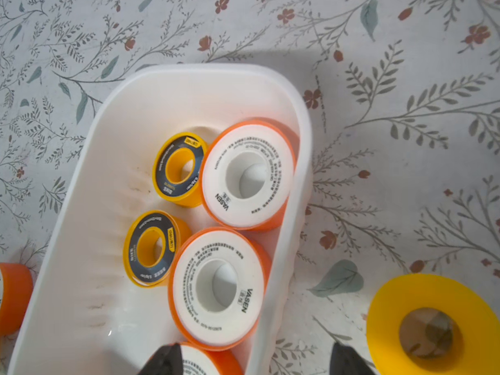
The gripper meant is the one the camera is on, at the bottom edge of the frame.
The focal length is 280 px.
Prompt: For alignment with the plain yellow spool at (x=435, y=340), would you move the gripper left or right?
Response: Right

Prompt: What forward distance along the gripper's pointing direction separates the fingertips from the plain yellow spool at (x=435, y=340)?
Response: Roughly 1.7 inches

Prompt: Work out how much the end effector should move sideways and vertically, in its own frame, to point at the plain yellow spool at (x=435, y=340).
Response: Right: 3.9 inches and down: 1.6 inches

